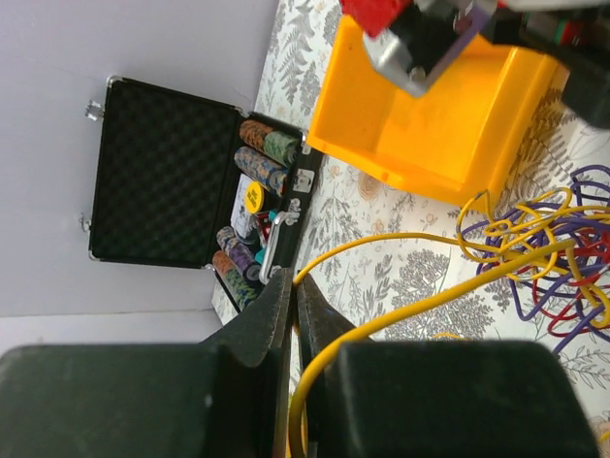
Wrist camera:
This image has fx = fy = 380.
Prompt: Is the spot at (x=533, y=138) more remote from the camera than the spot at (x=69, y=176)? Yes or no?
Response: No

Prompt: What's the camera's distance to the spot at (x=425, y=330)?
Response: About 33.4 cm

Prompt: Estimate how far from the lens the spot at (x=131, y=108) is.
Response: About 56.8 cm

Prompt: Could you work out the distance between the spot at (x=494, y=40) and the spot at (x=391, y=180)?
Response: About 11.7 cm

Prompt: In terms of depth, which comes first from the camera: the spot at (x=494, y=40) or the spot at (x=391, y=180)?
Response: The spot at (x=494, y=40)

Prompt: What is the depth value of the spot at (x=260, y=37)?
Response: About 65.5 cm

